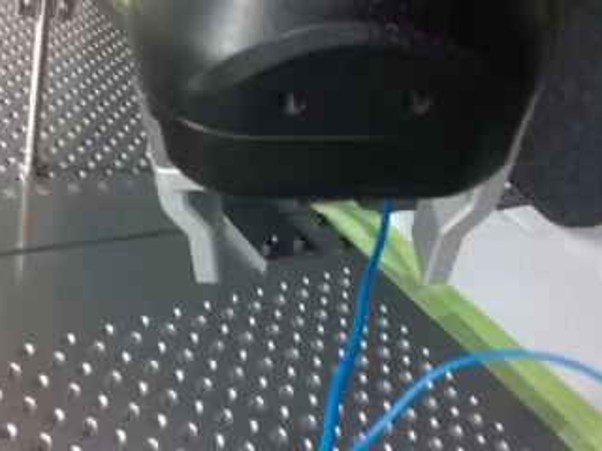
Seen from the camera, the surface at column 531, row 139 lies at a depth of 0.646 meters.
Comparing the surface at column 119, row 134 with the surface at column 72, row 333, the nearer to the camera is the surface at column 72, row 333.
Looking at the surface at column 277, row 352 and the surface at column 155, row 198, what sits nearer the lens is the surface at column 277, row 352.
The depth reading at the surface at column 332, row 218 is 0.461 meters.
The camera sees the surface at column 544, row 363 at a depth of 0.408 meters.
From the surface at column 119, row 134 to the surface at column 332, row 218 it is 0.184 meters.
